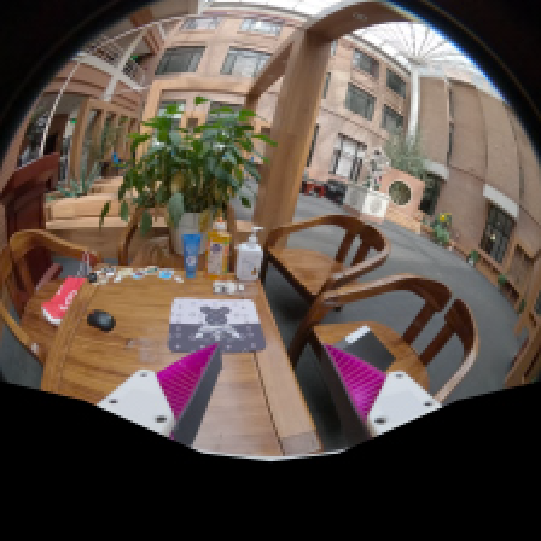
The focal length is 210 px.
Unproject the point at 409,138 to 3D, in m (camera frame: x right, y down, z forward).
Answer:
(5.381, -5.090, 5.570)

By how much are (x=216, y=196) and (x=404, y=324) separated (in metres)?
2.012

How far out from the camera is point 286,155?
154.8cm

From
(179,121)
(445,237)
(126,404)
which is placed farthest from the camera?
(445,237)

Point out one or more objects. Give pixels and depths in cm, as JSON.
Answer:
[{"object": "potted plant", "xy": [199, 160], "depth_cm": 96.6}, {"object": "grey patterned mouse mat", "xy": [218, 322], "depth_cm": 56.5}, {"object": "small black mouse", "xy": [100, 320], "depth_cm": 40.9}, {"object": "wooden table", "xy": [126, 363], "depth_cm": 36.5}]

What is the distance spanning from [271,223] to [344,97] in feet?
23.616

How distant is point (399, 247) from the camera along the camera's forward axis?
386.1 cm

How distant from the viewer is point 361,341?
80.8cm

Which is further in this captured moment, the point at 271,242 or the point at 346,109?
the point at 346,109

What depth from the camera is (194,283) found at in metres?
0.692

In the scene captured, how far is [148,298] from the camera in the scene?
573 mm

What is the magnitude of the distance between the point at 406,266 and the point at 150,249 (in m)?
3.485

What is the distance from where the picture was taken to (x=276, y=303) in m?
1.710

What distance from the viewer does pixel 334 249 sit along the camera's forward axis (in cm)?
276.2

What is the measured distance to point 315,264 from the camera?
142.5 cm

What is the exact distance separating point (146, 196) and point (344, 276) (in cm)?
113.5

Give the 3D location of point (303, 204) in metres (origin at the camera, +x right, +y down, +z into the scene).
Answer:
(0.801, -1.636, 5.047)

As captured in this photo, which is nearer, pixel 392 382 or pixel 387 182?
pixel 392 382
